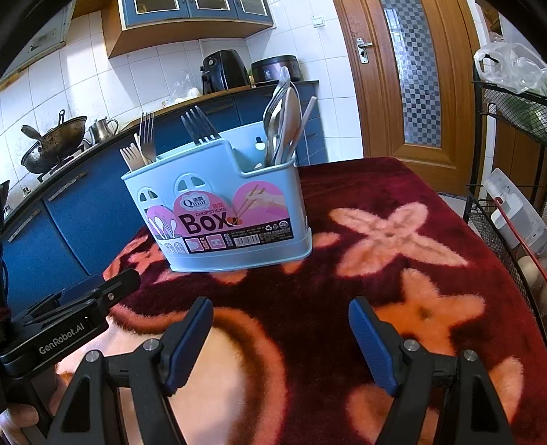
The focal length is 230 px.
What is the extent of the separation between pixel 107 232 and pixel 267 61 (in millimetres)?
1297

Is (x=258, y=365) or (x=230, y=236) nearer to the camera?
(x=258, y=365)

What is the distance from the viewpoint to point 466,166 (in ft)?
3.248

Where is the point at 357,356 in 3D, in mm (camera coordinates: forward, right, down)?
(124, 56, 89)

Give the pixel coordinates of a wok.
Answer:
(55, 140)

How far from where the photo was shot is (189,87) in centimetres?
96.1

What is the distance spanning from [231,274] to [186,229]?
6.9 cm

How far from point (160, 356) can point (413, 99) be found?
152.4cm

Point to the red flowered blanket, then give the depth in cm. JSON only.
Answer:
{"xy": [408, 280], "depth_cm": 16.6}

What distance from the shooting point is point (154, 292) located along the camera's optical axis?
0.774 ft

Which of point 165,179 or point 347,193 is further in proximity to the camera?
point 347,193

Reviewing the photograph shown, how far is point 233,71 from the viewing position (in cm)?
102.7

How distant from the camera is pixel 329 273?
204 millimetres

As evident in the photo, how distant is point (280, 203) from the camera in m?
0.208

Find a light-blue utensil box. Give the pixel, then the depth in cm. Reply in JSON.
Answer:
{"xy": [224, 214], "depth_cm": 21.2}

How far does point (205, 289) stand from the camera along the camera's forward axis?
22.3cm

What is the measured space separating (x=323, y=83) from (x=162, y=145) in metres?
1.184

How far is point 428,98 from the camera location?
0.951 m

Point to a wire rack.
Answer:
[499, 239]

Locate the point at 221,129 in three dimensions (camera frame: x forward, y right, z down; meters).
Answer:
(0.877, -0.217, -0.396)

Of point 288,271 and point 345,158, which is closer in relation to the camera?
point 288,271
